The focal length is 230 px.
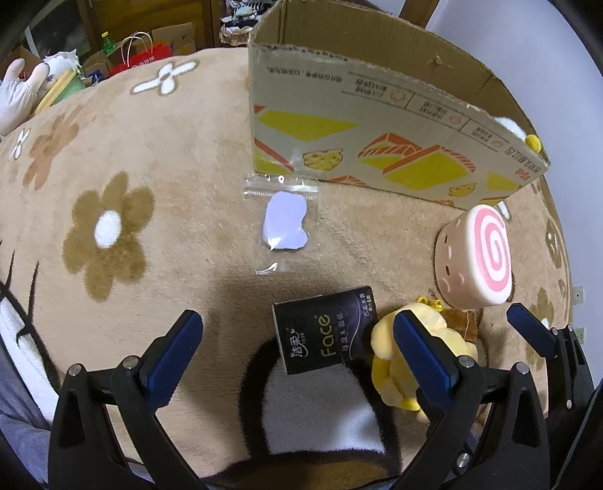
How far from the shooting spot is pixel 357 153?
145mm

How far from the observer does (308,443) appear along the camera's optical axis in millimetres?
127

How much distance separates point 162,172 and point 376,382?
232 mm

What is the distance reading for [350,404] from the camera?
0.454 feet

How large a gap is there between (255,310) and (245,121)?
0.17 metres

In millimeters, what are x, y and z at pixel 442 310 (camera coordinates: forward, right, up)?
(135, 100, -45)

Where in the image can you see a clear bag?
(285,226)

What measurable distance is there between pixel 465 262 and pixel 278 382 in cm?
15.4

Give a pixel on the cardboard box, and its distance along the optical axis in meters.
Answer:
(377, 132), 0.122 meters

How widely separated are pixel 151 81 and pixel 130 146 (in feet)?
0.42

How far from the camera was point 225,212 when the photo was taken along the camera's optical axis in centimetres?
16.6

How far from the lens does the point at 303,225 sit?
170mm

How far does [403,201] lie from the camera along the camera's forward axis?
0.619 ft

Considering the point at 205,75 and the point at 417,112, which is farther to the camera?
the point at 205,75

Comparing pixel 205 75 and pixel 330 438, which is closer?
pixel 330 438

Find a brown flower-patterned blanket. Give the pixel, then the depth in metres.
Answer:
(151,151), 0.177 metres

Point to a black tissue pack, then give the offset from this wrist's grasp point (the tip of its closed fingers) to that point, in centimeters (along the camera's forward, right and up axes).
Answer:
(324, 336), offset (0.1, 1.6, -1.9)

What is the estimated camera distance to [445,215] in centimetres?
19.2

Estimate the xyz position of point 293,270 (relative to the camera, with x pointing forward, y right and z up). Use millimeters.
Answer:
(161, -3, -16)

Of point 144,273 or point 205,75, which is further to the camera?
point 205,75

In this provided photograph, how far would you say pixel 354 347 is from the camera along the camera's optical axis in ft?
0.43
